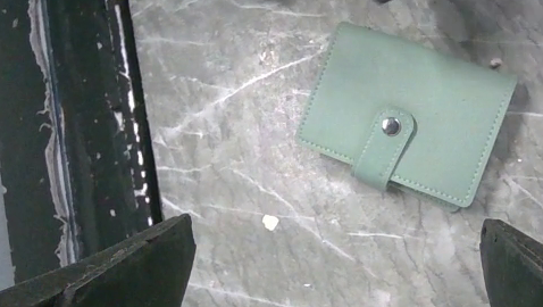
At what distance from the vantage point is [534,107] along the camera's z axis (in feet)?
0.816

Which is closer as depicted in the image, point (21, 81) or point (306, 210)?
point (306, 210)

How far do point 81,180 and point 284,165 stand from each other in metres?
0.150

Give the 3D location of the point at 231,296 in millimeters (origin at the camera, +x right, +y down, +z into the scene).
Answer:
(-24, 88, 309)

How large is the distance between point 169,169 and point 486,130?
0.662 feet

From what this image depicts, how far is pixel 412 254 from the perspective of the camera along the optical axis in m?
0.266

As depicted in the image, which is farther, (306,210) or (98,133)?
(98,133)

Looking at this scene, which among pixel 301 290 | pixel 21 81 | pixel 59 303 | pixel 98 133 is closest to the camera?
pixel 59 303

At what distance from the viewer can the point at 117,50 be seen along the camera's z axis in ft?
1.199

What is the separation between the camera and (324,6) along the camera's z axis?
306mm

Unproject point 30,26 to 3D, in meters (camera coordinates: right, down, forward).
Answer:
(-0.174, -0.092, 0.395)

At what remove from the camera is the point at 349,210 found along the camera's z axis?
0.284 meters

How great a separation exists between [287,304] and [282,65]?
0.479 ft

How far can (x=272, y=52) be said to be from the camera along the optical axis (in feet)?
1.040

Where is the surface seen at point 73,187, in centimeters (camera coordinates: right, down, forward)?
(-13.4, 2.4, 36.4)

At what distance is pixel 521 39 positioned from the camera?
0.838ft

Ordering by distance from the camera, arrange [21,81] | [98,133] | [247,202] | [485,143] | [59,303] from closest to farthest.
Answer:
1. [59,303]
2. [485,143]
3. [247,202]
4. [98,133]
5. [21,81]

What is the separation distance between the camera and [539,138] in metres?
0.246

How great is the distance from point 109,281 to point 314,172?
0.200 meters

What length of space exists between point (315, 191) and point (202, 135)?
8.5cm

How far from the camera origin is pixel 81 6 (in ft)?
1.254

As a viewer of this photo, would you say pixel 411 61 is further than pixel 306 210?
No

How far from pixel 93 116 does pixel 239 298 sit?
0.165 m
